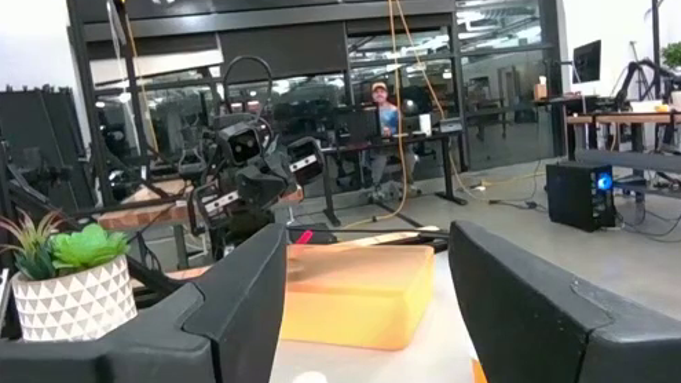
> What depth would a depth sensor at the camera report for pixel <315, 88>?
4.7 m
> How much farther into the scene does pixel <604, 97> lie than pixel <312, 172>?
2.7 m
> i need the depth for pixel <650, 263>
2.4 m
